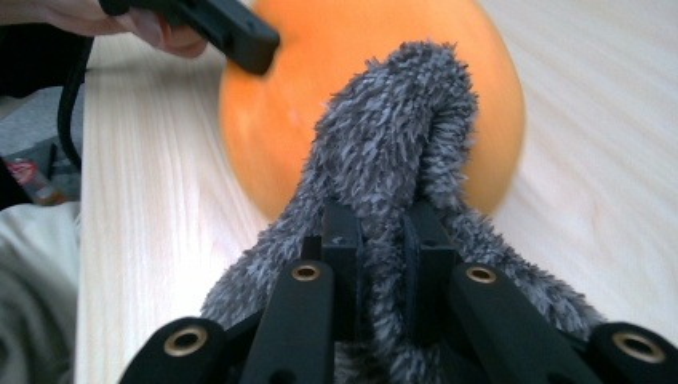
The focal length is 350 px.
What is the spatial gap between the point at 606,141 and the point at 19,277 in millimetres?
406

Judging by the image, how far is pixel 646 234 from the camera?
6.48 inches

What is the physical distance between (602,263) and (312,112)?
0.148 meters

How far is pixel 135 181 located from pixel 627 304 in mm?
259

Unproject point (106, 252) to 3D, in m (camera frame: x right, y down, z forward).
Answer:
(-0.121, 0.032, 0.181)

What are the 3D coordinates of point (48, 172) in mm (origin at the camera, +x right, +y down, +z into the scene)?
(-985, -67, 1172)

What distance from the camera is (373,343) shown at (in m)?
0.076

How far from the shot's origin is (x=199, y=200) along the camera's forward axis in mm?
197

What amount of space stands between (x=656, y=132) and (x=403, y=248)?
0.708ft

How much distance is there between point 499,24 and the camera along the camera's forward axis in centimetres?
28.5

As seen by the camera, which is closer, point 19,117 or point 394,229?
point 394,229

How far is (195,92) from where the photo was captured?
0.851ft

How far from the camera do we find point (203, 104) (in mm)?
249

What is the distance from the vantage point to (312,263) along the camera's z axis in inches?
2.74

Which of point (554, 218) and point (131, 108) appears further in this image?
point (131, 108)

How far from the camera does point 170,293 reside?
164 millimetres

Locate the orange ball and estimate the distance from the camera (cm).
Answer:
(320,79), 12.0 cm
